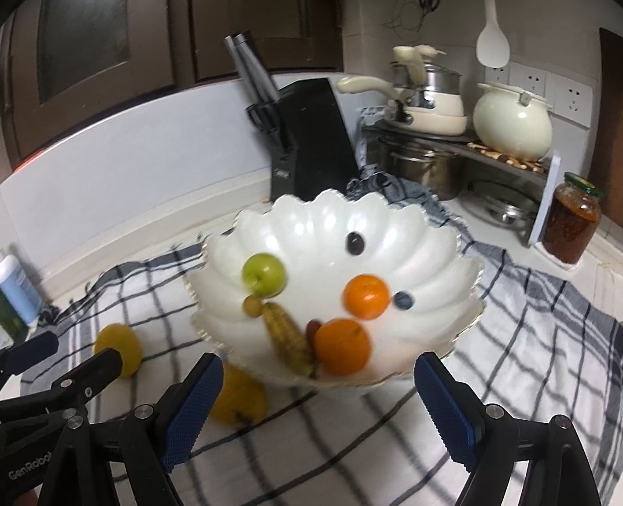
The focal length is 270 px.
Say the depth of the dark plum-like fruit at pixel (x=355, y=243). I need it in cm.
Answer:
34.2 centimeters
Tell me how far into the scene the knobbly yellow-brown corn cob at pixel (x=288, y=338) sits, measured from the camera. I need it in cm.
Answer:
21.1 centimeters
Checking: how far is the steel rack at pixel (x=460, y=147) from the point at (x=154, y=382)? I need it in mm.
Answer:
557 millimeters
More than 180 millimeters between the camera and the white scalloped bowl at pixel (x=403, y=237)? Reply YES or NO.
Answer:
YES
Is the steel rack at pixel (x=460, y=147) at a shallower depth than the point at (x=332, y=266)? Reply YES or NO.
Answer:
NO
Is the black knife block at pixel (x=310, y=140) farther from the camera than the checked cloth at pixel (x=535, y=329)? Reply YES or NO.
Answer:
YES
